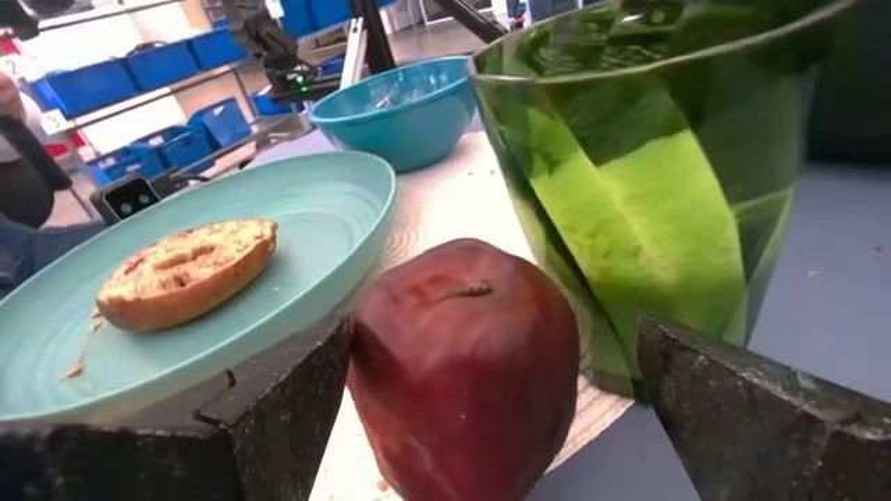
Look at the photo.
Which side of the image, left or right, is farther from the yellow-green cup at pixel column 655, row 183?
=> left
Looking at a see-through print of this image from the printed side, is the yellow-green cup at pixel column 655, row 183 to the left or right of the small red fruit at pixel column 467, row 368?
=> right
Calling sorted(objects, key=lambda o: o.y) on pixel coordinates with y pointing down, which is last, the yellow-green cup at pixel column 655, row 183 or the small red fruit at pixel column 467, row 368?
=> the small red fruit
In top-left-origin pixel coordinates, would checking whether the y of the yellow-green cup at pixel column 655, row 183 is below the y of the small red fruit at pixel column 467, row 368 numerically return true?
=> yes
